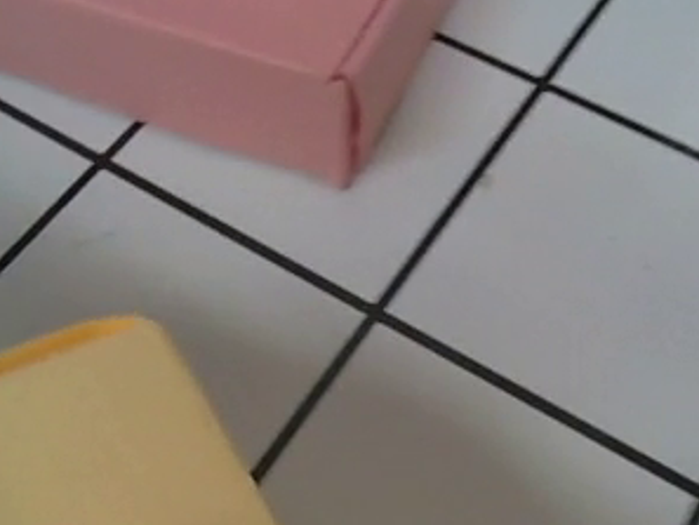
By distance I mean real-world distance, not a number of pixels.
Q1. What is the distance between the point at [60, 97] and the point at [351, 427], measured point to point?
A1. 5.8 inches

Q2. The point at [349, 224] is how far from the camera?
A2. 10.8 inches

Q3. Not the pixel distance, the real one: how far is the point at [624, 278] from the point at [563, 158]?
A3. 1.8 inches

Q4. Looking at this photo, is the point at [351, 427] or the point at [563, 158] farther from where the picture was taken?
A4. the point at [563, 158]

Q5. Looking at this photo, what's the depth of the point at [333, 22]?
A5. 10.3 inches

